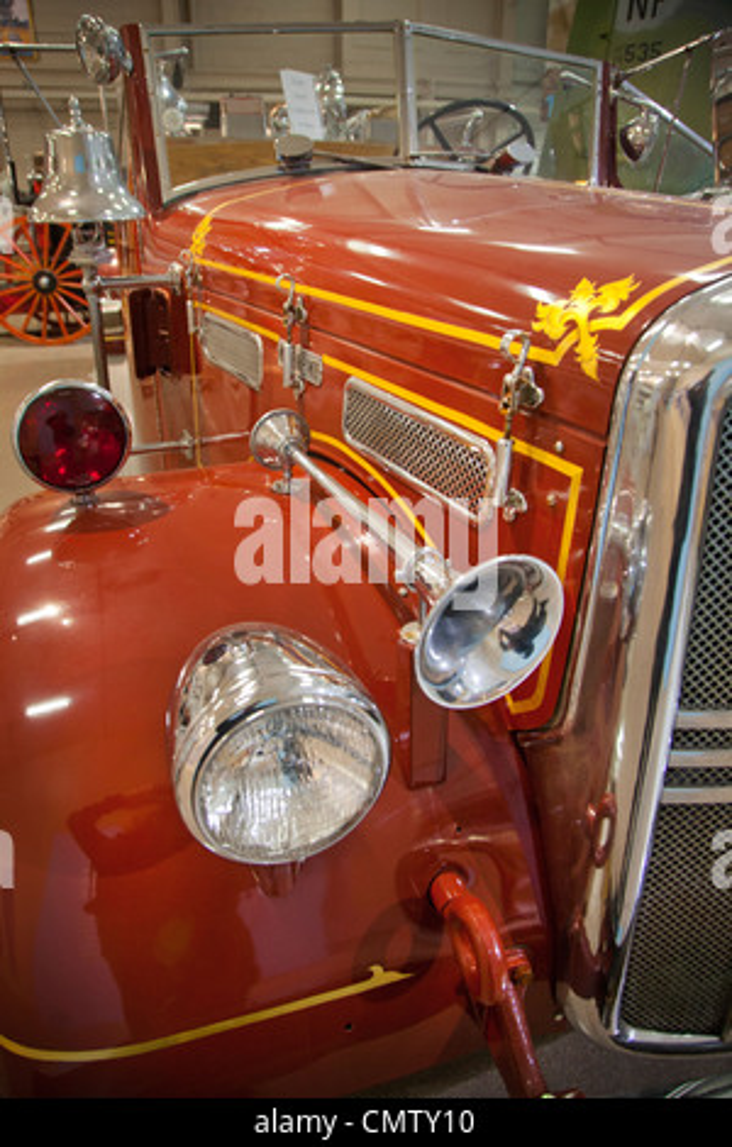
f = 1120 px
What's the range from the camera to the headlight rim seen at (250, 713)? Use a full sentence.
The depth of the headlight rim seen at (250, 713) is 1.11 metres.
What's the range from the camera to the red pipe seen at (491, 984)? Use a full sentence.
The depth of the red pipe seen at (491, 984) is 1.27 metres.
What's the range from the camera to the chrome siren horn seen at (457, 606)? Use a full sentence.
The depth of the chrome siren horn seen at (457, 606) is 1.19 metres.
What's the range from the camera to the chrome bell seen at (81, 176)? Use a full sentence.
The depth of the chrome bell seen at (81, 176) is 2.44 metres.
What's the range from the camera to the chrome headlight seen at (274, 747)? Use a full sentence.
The depth of the chrome headlight seen at (274, 747) is 1.16 metres.
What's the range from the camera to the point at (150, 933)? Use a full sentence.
The depth of the point at (150, 933) is 1.26 metres.
